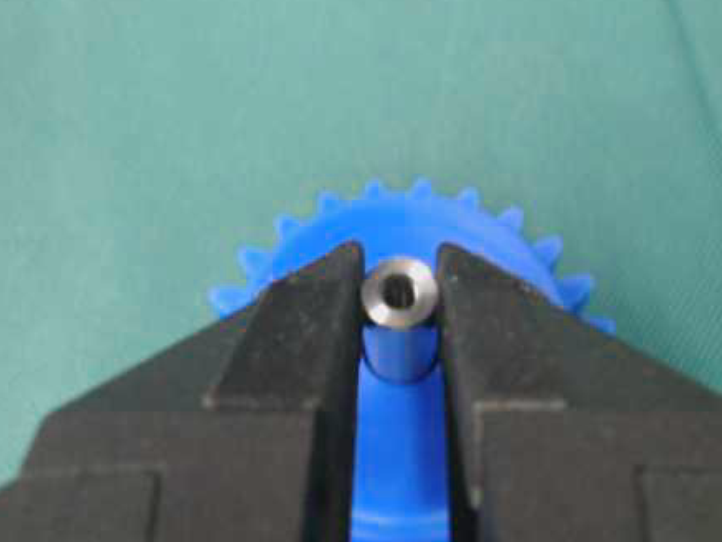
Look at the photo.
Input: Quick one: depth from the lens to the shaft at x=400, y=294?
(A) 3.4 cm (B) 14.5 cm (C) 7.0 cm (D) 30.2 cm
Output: (B)
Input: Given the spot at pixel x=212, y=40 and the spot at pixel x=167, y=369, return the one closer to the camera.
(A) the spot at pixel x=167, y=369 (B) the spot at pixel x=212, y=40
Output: (A)
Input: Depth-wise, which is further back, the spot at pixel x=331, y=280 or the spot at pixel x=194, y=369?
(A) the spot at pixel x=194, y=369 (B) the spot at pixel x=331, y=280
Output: (B)
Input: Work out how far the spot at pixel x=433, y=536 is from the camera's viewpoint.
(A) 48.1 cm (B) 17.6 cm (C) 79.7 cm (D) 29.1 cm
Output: (B)
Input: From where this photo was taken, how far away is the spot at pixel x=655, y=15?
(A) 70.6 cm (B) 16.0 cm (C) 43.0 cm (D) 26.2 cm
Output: (D)
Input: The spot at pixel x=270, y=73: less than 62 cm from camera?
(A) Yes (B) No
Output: (A)
